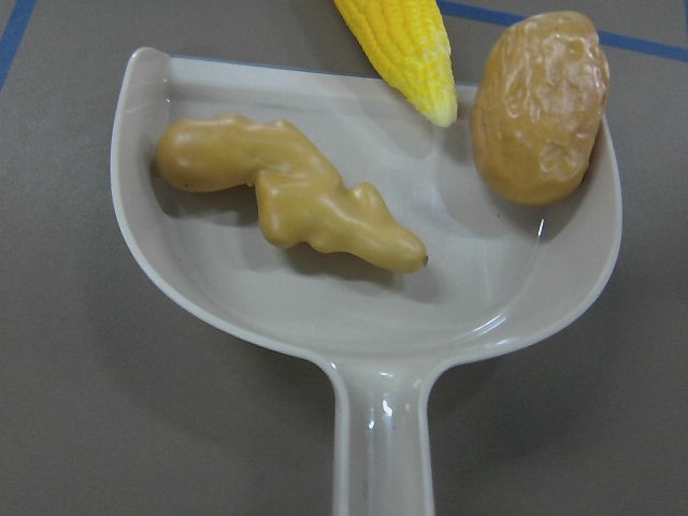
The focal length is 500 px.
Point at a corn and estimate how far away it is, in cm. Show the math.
Pixel: (402, 38)
Edges: (377, 71), (445, 28)
Apparent span = √((445 − 377)² + (71 − 28)²) = 80 px
Physical span ≈ 3.9 cm
Depth = focal length × physical span ÷ apparent span = 500 × 3.9 ÷ 80 = 24.4 cm
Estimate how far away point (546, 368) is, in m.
0.24
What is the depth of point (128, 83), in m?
0.23
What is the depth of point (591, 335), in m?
0.25
